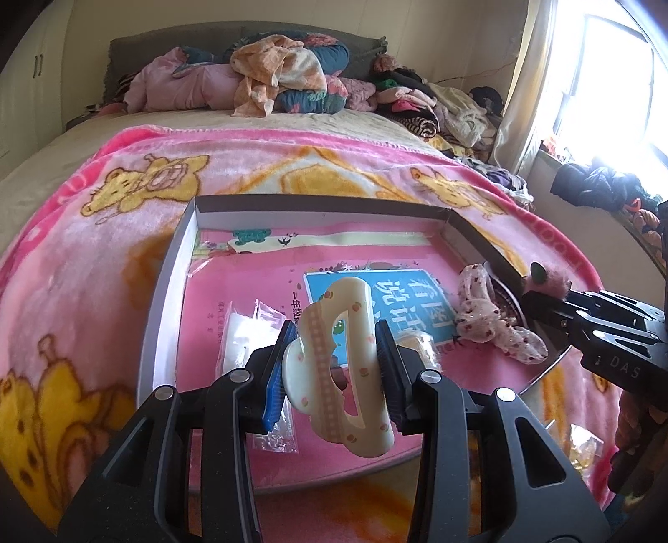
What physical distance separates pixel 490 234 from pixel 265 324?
368 millimetres

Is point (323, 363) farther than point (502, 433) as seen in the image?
Yes

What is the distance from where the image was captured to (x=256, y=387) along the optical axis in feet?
0.244

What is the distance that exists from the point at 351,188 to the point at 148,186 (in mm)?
297

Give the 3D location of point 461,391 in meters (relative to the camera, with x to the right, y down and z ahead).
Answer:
(0.041, 0.041, 0.069)

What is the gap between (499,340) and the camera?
0.157 metres

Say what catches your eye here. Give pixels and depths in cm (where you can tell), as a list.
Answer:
- pink blanket (104, 251)
- shallow box (166, 284): 13.5 cm

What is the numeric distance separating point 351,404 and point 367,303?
49 millimetres

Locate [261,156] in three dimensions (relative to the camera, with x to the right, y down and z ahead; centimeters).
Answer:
(-12.2, -18.6, 39.6)

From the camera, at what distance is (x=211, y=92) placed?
79.2cm

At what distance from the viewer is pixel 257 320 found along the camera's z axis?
0.147 meters

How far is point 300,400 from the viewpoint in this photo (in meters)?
0.090

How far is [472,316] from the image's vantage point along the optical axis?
161 mm

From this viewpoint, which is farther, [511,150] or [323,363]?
[511,150]

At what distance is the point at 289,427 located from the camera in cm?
10.6

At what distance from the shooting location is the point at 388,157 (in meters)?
0.564

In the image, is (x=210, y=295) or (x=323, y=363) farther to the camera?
(x=210, y=295)

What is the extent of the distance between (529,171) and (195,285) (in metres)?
2.051
